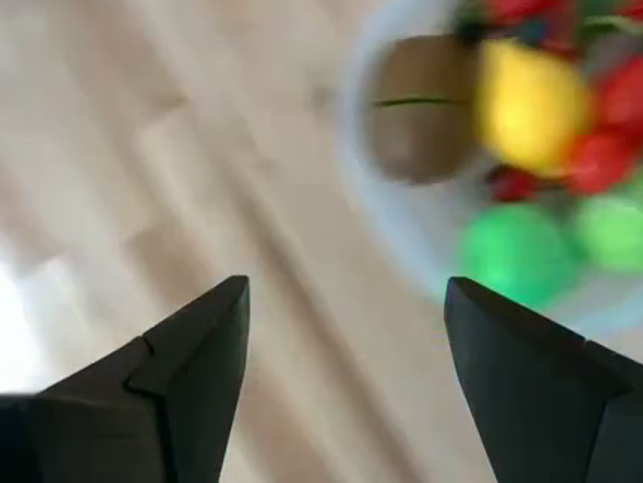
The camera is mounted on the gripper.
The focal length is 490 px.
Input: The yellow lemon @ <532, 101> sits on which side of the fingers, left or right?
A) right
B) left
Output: A
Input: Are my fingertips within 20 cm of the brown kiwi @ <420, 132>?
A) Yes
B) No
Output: A
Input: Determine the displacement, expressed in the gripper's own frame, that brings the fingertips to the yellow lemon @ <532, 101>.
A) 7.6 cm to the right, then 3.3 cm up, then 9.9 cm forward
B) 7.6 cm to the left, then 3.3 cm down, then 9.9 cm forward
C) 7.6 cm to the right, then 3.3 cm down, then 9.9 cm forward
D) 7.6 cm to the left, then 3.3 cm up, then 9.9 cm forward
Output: A
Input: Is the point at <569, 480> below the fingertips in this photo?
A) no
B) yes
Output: B
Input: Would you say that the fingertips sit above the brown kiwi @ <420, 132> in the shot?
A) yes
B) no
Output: B
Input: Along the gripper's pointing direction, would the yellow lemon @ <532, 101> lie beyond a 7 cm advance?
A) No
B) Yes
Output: B
